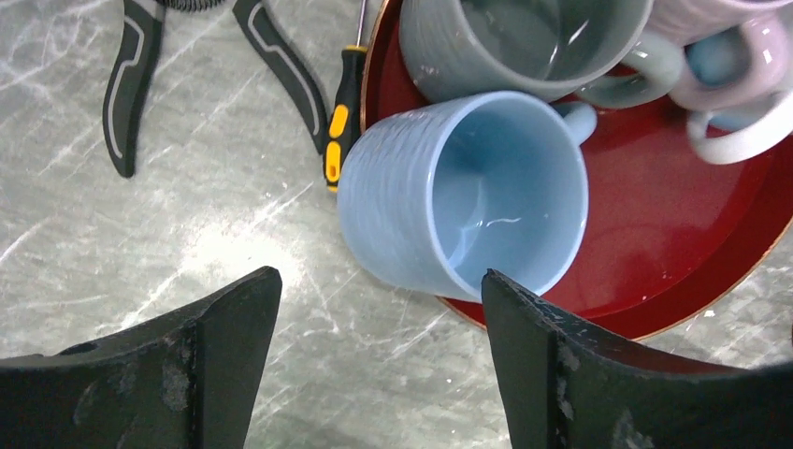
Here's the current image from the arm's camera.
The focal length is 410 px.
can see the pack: no
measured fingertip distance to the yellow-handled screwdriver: 4.9 in
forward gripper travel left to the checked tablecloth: checked tablecloth not found
